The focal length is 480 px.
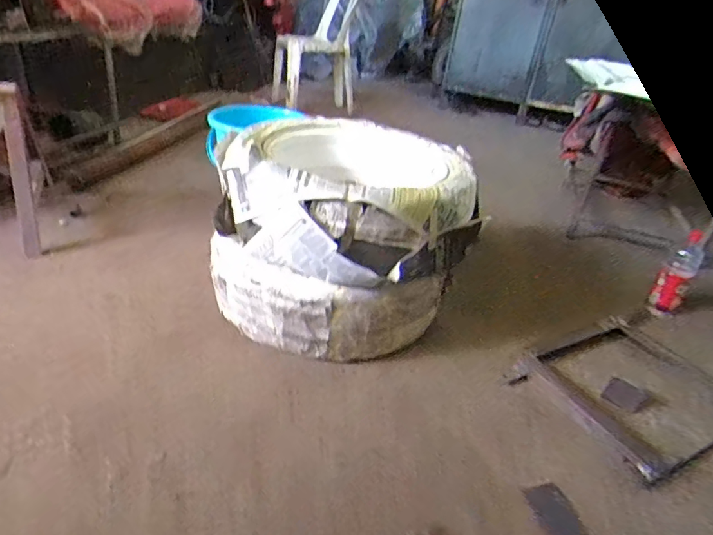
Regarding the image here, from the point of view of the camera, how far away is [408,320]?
44.45 inches

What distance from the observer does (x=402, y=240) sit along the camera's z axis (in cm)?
94.8

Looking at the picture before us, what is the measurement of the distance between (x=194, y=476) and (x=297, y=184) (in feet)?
1.830

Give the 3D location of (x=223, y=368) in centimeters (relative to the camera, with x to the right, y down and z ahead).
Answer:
(-30.2, 22.8, 107.7)

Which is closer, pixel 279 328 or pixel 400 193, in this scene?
pixel 400 193

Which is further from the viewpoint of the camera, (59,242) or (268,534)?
(59,242)

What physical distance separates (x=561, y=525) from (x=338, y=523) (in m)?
0.384

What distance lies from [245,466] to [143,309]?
0.536m

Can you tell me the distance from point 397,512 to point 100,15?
8.072 ft

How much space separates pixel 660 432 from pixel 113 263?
1410 millimetres

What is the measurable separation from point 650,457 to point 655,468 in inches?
0.94

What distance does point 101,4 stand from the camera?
7.272 feet

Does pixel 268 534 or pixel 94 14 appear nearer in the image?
pixel 268 534

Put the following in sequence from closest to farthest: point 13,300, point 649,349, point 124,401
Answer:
point 124,401, point 13,300, point 649,349

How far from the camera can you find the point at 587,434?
0.998 metres

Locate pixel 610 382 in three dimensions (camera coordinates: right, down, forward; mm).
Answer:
(587, 266, 1120)

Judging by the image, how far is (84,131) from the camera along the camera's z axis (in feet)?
7.156

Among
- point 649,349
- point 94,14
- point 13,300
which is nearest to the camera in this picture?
point 13,300

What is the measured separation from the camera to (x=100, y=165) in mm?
2017

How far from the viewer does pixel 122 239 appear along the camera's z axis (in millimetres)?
1457

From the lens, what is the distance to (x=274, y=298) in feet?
3.322

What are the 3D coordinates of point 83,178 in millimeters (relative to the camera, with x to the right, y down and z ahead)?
(-1051, -341, 1814)

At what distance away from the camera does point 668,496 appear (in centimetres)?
89.1
